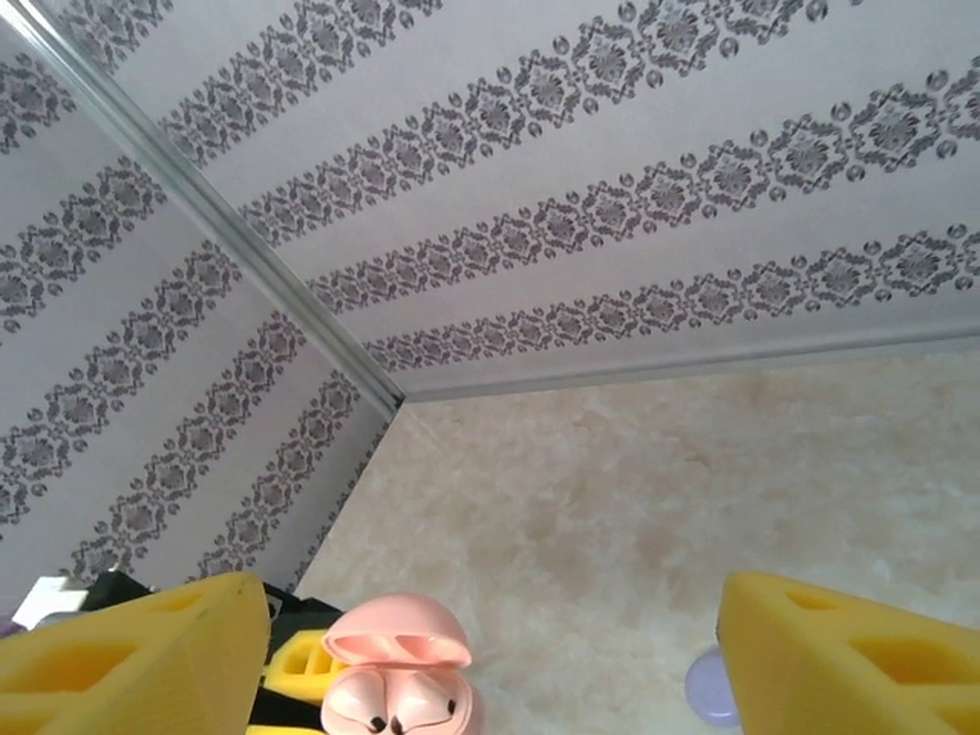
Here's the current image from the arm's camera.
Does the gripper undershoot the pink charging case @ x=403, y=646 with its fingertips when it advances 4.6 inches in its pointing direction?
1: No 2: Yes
1: No
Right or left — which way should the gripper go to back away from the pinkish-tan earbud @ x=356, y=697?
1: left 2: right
2: right
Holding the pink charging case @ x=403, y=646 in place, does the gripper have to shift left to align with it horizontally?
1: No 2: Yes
2: Yes
